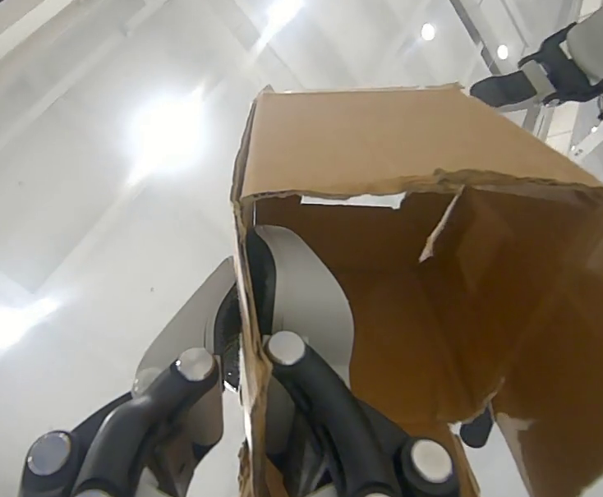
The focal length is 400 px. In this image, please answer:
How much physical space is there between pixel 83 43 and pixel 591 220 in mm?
4684

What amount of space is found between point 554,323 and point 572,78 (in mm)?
198

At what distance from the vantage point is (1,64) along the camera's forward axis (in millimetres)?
3276

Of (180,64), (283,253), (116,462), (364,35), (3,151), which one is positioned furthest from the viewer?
(364,35)

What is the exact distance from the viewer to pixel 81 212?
12.057 feet

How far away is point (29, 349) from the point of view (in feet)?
11.58

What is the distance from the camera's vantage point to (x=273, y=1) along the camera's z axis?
14.578 ft

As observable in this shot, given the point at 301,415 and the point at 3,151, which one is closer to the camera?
the point at 301,415

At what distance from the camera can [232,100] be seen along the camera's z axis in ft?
13.97

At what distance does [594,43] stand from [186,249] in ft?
13.30

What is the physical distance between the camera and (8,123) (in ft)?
11.03

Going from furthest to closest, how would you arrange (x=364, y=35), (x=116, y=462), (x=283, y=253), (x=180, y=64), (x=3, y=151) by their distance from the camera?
(x=364, y=35) > (x=180, y=64) > (x=3, y=151) > (x=283, y=253) > (x=116, y=462)

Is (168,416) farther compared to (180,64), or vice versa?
(180,64)

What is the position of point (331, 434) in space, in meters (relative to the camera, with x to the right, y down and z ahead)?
(0.006, 0.032, 0.070)

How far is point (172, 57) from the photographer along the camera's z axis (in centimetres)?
401.0

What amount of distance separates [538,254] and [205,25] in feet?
15.80

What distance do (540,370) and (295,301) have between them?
8.8 centimetres

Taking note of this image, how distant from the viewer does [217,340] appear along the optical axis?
0.09 m

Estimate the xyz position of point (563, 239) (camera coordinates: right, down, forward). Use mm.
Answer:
(76, -3, 126)

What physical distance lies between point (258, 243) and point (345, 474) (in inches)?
2.50

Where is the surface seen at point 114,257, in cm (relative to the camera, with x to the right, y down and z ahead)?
(-184.4, 7.8, 381.7)

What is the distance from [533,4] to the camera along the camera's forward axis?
5923 millimetres
